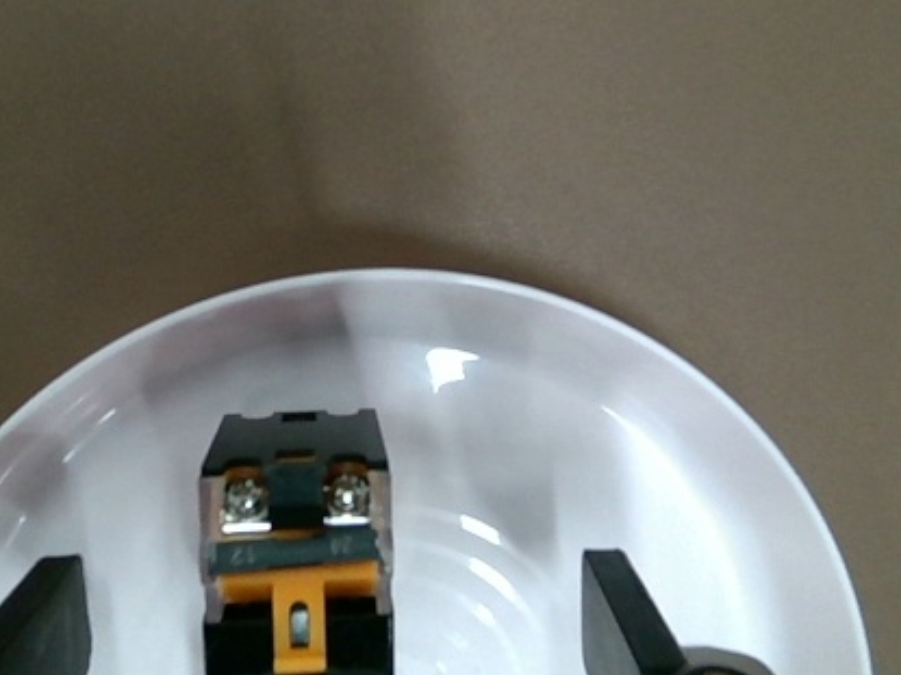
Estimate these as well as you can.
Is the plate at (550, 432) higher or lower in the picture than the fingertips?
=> higher
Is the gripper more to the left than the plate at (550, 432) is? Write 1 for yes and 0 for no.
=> 1
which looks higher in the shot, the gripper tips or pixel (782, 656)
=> the gripper tips
